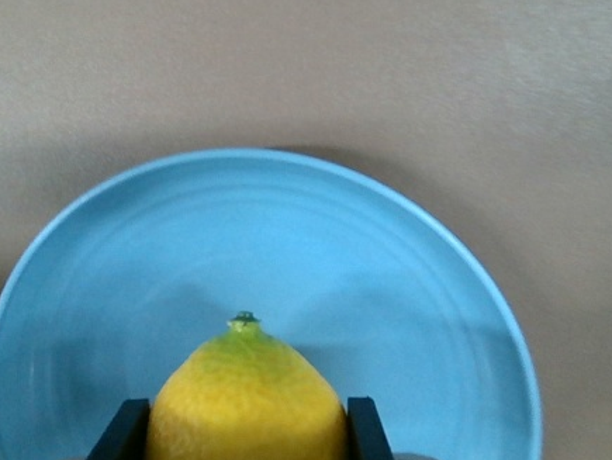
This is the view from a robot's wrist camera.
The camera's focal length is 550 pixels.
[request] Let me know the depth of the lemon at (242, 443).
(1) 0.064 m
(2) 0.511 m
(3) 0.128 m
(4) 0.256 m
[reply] (3) 0.128 m
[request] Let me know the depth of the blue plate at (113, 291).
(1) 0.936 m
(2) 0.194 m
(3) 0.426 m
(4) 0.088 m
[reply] (2) 0.194 m
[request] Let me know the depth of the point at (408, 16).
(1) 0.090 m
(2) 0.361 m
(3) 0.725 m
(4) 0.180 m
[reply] (4) 0.180 m
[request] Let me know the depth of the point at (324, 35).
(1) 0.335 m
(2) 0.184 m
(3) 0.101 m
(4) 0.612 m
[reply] (2) 0.184 m
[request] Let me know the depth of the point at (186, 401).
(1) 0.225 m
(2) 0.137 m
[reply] (2) 0.137 m
